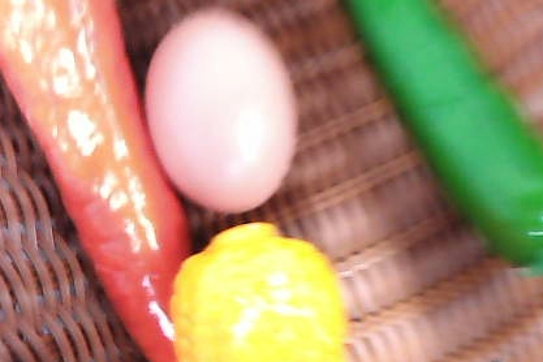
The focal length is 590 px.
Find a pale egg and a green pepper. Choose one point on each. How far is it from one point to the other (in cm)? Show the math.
Pale egg: pixel (222, 110), depth ≈ 16.7 cm
Green pepper: pixel (457, 124), depth ≈ 17.6 cm
Gap in the image plane ≈ 6.9 cm
Depth gap = 17.6 - 16.7 = 0.9 cm
Distance = sqrt(gap in the image plane^2 + depth gap^2) = sqrt(6.9^2 + 0.9^2) = 7.0 cm
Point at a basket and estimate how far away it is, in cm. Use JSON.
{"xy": [434, 317], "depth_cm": 19.6}
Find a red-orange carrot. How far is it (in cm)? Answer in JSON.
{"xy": [81, 149], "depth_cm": 16.4}
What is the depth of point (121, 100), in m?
0.166
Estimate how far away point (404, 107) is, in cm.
18.9
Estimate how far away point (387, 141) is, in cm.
20.4
